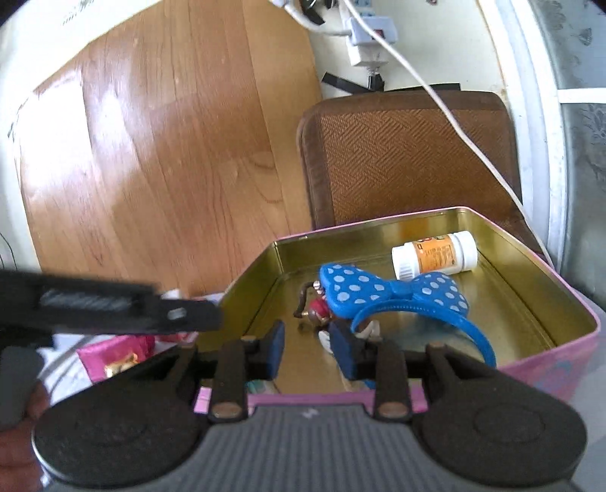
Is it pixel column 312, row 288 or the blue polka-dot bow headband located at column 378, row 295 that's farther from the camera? That would be pixel column 312, row 288.
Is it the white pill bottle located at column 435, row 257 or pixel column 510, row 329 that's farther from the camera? That would be the white pill bottle located at column 435, row 257.
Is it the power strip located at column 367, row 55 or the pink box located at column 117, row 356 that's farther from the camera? That would be the power strip.
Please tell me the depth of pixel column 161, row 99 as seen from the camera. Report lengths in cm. That's 35.2cm.
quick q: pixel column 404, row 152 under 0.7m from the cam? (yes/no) Yes
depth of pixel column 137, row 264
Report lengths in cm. I'd say 46.5cm.
